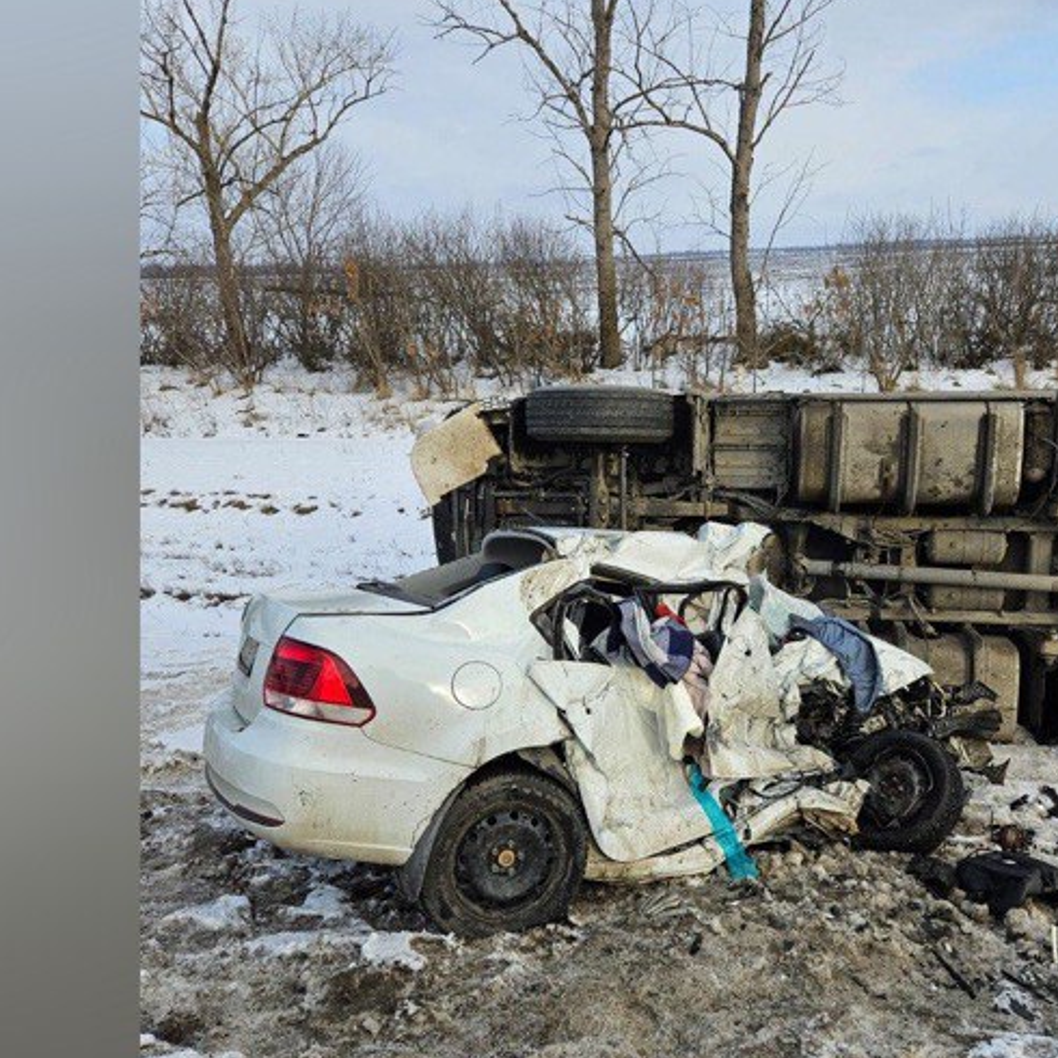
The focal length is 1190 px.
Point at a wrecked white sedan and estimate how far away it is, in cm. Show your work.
Position in the image: (579, 720)
Opposite edges: (208, 724), (994, 720)
Size in the image = √((994 - 208)² + (724 - 720)²) = 786 px
True size ≈ 326.6 cm
Depth = focal length · true size / size in the image = 1190 · 326.6 / 786 = 494.5 cm
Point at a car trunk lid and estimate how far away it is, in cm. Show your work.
Position in the image: (277, 622)
Opposite edges: (229, 681), (363, 590)
Size in the image = √((363 - 229)² + (681 - 590)²) = 162 px
True size ≈ 64.6 cm
Depth = focal length · true size / size in the image = 1190 · 64.6 / 162 = 474.5 cm
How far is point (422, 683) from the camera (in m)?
4.565
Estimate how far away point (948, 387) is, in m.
7.194
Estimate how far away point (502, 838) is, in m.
4.759
